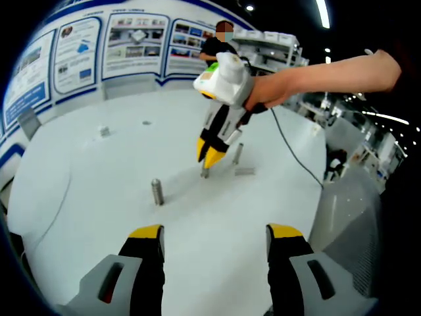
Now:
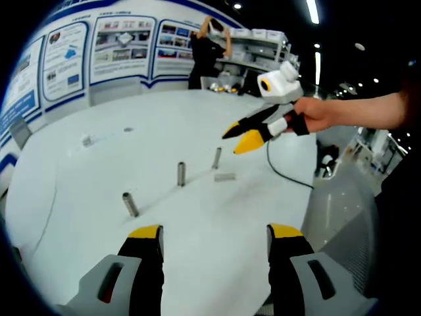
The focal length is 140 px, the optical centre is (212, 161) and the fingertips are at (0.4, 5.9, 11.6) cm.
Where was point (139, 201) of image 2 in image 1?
[165, 190]
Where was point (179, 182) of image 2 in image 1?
[202, 173]
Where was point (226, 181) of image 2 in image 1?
[245, 175]
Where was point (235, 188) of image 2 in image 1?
[253, 183]
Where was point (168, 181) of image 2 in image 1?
[190, 172]
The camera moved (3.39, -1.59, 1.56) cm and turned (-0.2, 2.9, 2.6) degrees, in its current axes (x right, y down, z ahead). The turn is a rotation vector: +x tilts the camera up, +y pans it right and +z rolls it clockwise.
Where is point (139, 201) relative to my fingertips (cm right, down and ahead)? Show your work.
Same point in image 1: (165, 190)
Lens distortion: too large to triangulate
Estimated depth ≈ 23.5 cm
Right of the camera ≈ -14.1 cm
Down from the camera ≈ 7.8 cm
From the fingertips = (right, down, depth) - fingertips = (-14.1, 7.8, 23.5) - (0.4, 5.9, 11.6) = (-14.5, 1.9, 11.9) cm
Between the fingers? no
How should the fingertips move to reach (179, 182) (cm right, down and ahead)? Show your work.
Same point in image 1: (202, 173)
Lens distortion: too large to triangulate
Estimated depth ≈ 28.2 cm
Right of the camera ≈ -7.0 cm
Down from the camera ≈ 4.3 cm
From the fingertips = (right, down, depth) - fingertips = (-7.0, 4.3, 28.2) - (0.4, 5.9, 11.6) = (-7.4, -1.6, 16.6) cm
Between the fingers? no
